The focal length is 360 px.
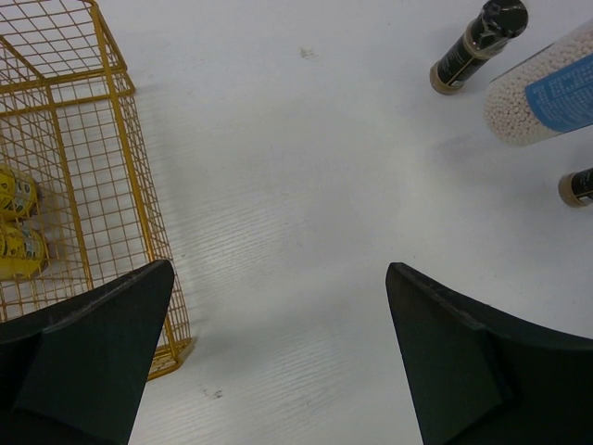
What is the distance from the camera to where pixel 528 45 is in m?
0.436

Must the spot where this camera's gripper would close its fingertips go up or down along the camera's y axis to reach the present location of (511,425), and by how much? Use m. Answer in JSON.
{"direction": "down", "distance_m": 0.021}

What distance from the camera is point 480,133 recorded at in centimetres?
40.6

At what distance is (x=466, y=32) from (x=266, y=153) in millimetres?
221

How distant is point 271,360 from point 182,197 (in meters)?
0.176

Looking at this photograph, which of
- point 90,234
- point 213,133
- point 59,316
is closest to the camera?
point 59,316

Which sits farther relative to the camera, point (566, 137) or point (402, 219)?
point (566, 137)

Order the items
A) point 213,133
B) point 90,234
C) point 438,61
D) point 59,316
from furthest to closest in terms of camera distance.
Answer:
point 438,61 → point 213,133 → point 90,234 → point 59,316

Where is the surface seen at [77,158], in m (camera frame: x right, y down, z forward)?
(-0.206, -0.066, 0.342)

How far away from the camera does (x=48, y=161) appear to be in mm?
333

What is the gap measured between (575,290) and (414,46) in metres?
0.325

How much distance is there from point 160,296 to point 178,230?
0.217m

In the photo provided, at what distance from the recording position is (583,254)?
400mm

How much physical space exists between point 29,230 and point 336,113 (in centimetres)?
30.1

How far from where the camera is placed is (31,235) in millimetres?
274

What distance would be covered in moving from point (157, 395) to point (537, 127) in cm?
37.2

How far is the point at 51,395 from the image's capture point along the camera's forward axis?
2.98 inches

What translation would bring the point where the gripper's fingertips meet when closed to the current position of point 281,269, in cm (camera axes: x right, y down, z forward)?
(-0.6, 2.3, 20.2)

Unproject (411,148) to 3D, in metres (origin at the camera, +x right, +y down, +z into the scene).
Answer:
(0.129, -0.086, 0.392)

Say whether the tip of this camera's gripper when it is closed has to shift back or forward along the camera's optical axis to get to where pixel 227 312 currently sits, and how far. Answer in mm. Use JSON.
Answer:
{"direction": "forward", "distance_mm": 189}

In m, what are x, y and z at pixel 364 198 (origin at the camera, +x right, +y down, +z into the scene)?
(0.074, -0.031, 0.375)

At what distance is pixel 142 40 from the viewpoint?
0.371 m

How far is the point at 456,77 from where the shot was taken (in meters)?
0.378

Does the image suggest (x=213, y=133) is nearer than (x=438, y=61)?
Yes

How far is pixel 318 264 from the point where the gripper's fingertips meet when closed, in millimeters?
211

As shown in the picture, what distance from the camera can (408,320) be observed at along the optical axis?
12.4 centimetres

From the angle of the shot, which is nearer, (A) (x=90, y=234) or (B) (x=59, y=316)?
(B) (x=59, y=316)
